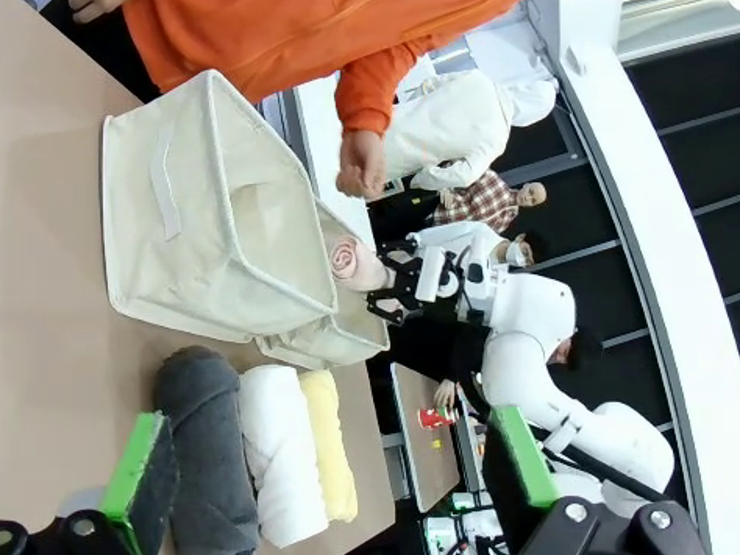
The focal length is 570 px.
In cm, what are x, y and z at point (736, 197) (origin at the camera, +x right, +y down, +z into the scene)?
(288.9, -60.6, 377.8)

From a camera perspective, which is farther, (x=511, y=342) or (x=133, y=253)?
(x=511, y=342)

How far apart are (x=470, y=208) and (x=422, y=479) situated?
1383 millimetres

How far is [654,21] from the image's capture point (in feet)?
13.319

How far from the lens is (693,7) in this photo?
3.913 meters

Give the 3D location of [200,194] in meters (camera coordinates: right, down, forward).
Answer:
(-0.146, -0.072, 0.471)

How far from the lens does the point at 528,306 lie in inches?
30.68

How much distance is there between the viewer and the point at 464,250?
0.793 m

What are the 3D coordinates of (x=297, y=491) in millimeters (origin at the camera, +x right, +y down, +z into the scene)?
(-79, 243, 605)

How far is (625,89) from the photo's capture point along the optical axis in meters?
4.345

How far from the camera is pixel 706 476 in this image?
132.03 inches

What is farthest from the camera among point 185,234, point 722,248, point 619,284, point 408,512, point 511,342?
point 619,284

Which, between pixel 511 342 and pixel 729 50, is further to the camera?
pixel 729 50

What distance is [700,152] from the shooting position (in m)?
3.977

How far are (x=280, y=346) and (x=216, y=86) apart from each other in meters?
0.381

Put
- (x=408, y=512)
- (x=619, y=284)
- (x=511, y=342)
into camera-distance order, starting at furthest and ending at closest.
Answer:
(x=619, y=284) → (x=408, y=512) → (x=511, y=342)

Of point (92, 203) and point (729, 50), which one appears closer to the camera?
point (92, 203)

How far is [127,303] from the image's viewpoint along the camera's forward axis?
19.19 inches

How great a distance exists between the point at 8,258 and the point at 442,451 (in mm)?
2490

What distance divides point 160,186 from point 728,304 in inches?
167.40

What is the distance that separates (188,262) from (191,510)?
0.218 metres

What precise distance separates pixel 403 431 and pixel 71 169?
5.869 ft

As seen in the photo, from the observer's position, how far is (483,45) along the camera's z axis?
353.4cm
